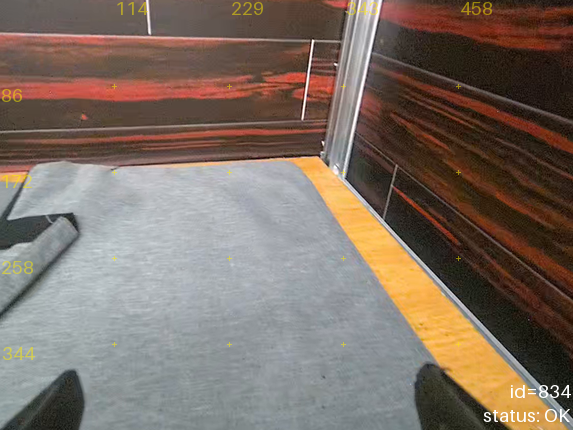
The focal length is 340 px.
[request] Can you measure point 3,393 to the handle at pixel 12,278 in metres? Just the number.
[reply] 0.073
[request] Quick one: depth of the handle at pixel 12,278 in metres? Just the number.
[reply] 0.205
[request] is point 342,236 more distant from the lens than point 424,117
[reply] no
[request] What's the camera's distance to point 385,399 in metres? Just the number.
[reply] 0.200
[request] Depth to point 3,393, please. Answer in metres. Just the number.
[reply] 0.162
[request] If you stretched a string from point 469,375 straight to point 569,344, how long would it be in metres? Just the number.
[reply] 0.110
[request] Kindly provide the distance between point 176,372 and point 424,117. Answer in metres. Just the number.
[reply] 0.365
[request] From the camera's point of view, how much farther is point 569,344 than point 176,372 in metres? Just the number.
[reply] 0.113
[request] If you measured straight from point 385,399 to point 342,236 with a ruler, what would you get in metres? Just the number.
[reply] 0.135
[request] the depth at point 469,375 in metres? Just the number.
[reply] 0.245
